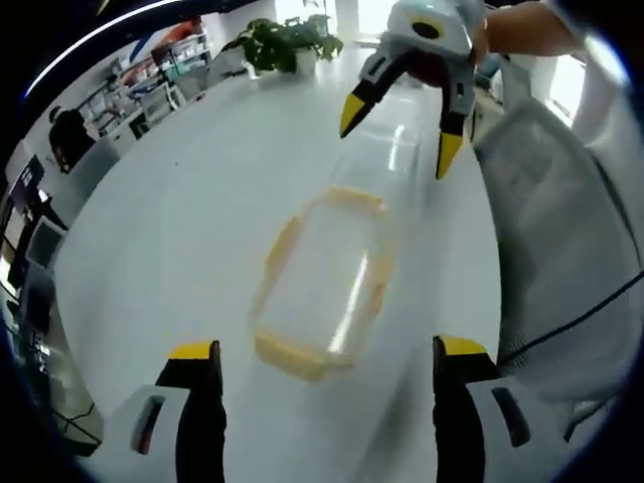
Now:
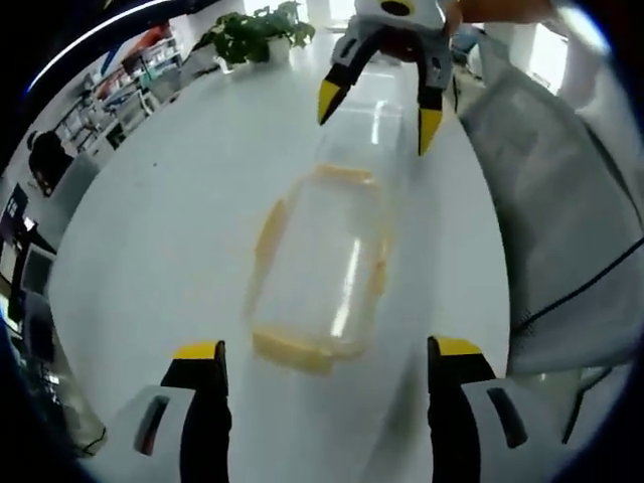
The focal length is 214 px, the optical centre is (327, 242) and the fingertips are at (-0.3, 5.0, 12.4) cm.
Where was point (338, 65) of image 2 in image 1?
[365, 82]
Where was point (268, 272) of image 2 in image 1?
[276, 282]
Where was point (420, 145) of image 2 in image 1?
[438, 170]
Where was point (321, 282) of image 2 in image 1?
[325, 297]
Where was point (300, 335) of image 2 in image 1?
[299, 344]
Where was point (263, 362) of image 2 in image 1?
[263, 364]
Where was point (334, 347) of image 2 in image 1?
[329, 357]
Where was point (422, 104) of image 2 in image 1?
[443, 129]
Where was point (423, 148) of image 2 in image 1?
[441, 173]
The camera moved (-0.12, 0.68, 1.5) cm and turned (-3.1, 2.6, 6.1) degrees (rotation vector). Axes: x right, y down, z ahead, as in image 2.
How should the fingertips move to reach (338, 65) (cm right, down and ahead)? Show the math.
In image 1: (365, 82)
Lens distortion: too large to triangulate
Estimated depth ≈ 15.7 cm
Right of the camera ≈ 1.1 cm
Down from the camera ≈ -17.3 cm
From the fingertips = (right, down, depth) - fingertips = (1.1, -17.3, 15.7) - (-0.3, 5.0, 12.4) = (1.4, -22.3, 3.3) cm
Between the fingers? no
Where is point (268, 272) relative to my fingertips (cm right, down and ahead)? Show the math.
In image 1: (276, 282)
Lens distortion: small
Without the rotation = (276, 282) rotated by (3.1, -2.6, -6.1) degrees = (270, 276)
Shift in y = 276 - 272 = 4 px, too small to triangulate
Estimated depth ≈ 18.7 cm
Right of the camera ≈ -5.4 cm
Down from the camera ≈ 2.7 cm
From the fingertips = (right, down, depth) - fingertips = (-5.4, 2.7, 18.7) - (-0.3, 5.0, 12.4) = (-5.1, -2.3, 6.3) cm
Between the fingers? no
